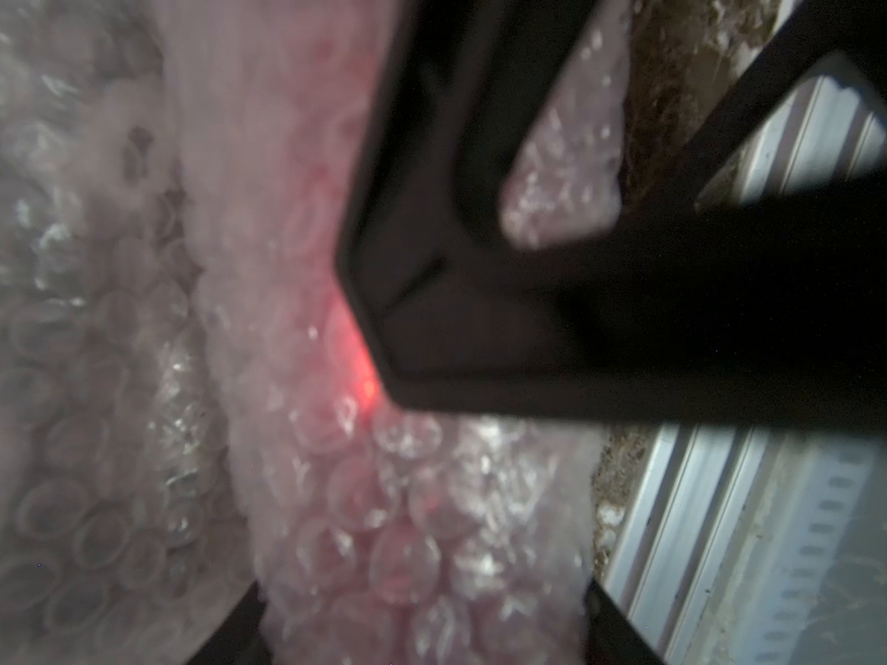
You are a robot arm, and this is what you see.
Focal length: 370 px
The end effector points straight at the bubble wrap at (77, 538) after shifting 8.9 centimeters left and 0.1 centimeters up.
